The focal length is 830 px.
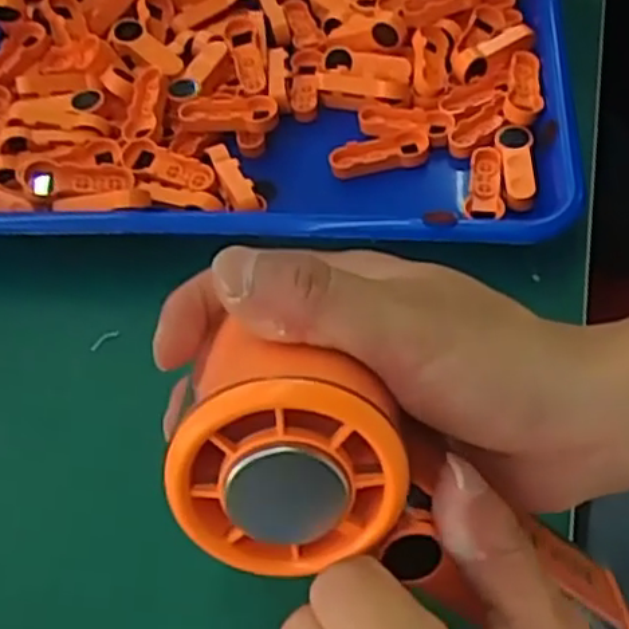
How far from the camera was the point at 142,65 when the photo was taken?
0.452m

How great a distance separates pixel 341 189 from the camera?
1.379ft

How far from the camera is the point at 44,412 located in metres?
0.364

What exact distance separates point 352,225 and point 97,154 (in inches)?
5.50

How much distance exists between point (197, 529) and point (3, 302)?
24.1 centimetres

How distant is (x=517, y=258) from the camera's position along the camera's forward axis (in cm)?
37.9

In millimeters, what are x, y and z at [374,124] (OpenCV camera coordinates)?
(32, -99, 430)

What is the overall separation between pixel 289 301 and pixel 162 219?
0.637ft

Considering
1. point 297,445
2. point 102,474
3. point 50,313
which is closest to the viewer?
point 297,445

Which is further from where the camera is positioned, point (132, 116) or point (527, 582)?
point (132, 116)

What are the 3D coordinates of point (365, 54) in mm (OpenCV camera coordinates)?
(28, -142, 451)

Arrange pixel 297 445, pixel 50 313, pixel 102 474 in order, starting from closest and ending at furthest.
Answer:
pixel 297 445 < pixel 102 474 < pixel 50 313

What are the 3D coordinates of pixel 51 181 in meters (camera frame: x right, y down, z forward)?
(-0.123, -0.063, 0.400)

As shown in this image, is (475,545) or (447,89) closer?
(475,545)

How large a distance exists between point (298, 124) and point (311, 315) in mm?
268

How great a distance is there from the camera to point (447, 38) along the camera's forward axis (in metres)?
0.454

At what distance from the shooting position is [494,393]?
20.2cm

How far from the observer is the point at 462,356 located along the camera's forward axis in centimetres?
20.2

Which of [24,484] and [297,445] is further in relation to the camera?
[24,484]

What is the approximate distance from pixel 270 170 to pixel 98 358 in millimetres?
131

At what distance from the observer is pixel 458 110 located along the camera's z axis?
1.406ft

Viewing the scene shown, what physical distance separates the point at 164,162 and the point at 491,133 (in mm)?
164

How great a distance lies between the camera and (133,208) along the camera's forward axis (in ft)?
1.253
